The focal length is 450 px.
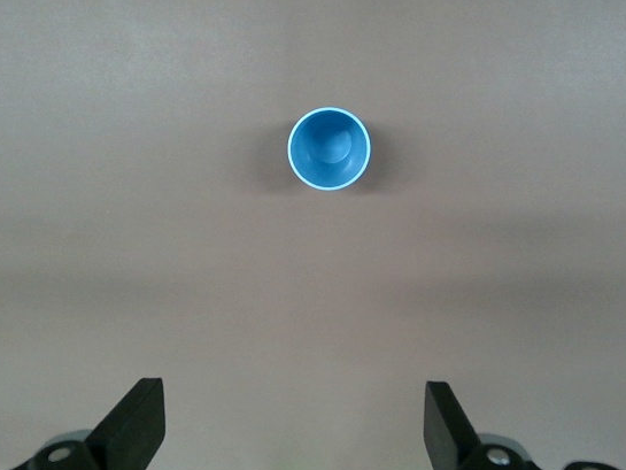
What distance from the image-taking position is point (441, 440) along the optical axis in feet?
0.413

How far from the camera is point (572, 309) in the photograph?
557 mm

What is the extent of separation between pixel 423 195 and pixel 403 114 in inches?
3.91

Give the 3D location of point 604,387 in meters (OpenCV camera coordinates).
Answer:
(0.393, 0.206, 0.583)

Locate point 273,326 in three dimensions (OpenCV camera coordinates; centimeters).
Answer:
(-5.1, 12.1, 58.9)

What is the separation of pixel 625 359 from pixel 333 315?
1.281 feet

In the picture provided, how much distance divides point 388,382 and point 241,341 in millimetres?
205

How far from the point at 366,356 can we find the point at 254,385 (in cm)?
16.0

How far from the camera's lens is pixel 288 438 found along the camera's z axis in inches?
24.95

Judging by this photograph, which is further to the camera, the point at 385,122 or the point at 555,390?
the point at 555,390

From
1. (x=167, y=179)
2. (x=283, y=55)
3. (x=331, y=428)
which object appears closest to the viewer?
(x=283, y=55)

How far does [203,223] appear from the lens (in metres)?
0.557

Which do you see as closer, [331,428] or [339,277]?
[339,277]

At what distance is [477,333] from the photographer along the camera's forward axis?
574 mm

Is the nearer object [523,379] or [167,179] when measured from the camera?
[167,179]

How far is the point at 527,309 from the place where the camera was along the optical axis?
1.841 feet

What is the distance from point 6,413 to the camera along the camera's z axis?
0.650m

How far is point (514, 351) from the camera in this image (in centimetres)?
57.7

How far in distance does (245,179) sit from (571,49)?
0.400m

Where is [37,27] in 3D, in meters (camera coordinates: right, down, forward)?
(-0.313, -0.236, 0.508)

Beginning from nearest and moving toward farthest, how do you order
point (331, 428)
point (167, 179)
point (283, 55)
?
1. point (283, 55)
2. point (167, 179)
3. point (331, 428)

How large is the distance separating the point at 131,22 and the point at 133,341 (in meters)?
0.400

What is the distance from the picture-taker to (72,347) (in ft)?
2.018
